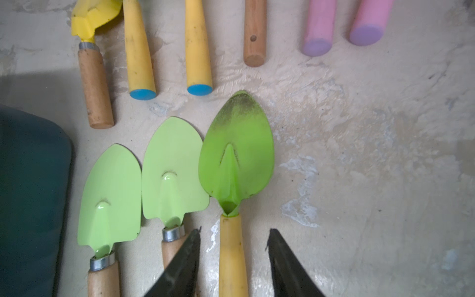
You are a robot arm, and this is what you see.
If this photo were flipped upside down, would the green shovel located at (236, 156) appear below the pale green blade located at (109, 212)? yes
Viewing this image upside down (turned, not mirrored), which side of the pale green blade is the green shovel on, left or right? left
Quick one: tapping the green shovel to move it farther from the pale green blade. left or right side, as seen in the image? left
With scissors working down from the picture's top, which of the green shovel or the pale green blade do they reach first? the green shovel
